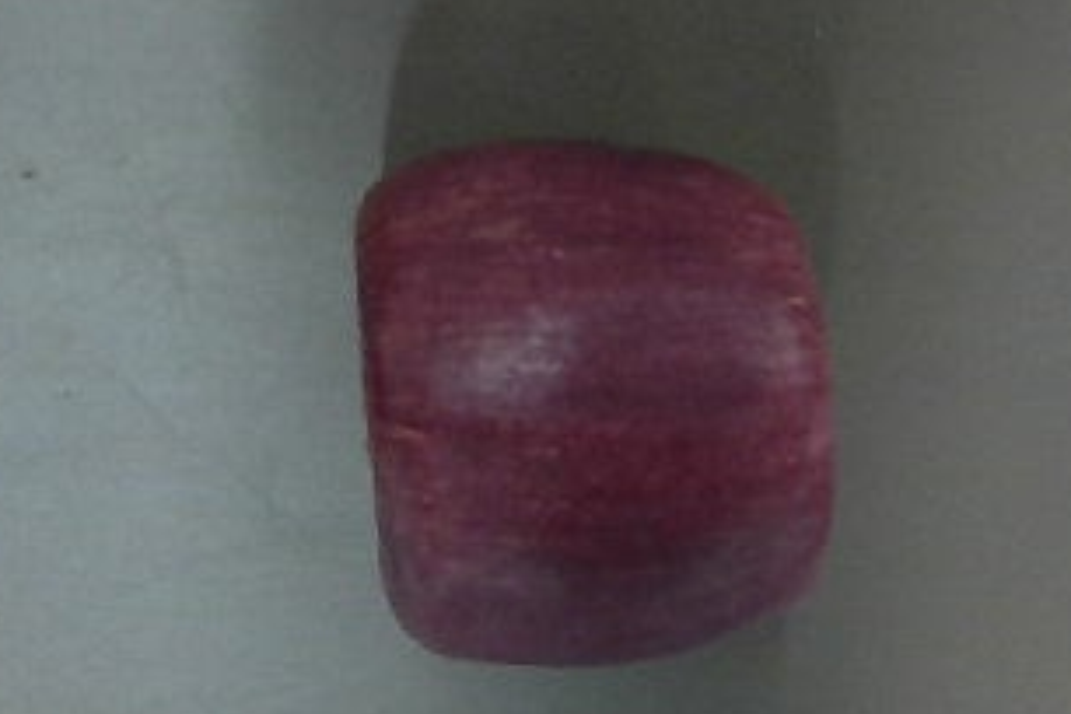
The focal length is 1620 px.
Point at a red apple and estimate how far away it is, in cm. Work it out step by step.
Pixel: (586, 320)
Opposite edges: (580, 146), (615, 659)
Apparent size = √((615 - 580)² + (659 - 146)²) = 514 px
Physical size ≈ 7.2 cm
Distance from the camera = focal length · physical size / apparent size = 1620 · 7.2 / 514 = 22.7 cm
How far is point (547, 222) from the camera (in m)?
0.22
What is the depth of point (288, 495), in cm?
28.8
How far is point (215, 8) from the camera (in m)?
0.26
